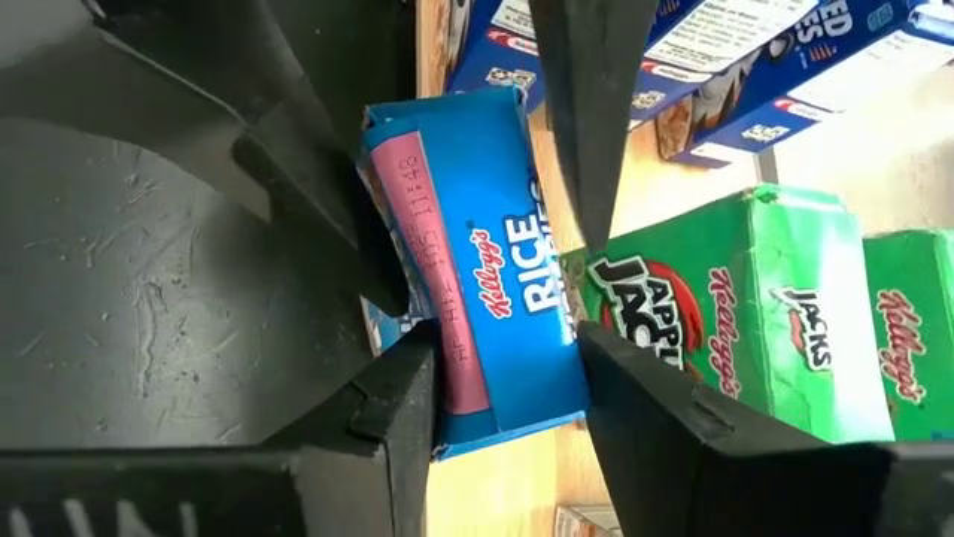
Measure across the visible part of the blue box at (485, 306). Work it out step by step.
Real size ≈ 6.6 cm
Edges: (439, 97), (515, 438)
Apparent size = √((515 - 439)² + (438 - 97)²) = 349 px
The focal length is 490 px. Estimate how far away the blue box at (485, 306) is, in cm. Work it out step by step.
Depth = focal length · real size / apparent size = 490 · 6.6 / 349 = 9.3 cm
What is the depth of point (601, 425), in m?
0.092
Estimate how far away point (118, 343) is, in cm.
21.3
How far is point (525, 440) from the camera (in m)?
0.220
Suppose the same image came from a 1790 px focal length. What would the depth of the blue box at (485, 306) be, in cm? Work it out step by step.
Depth = focal length · real size / apparent size = 1790 · 6.6 / 349 = 33.9 cm
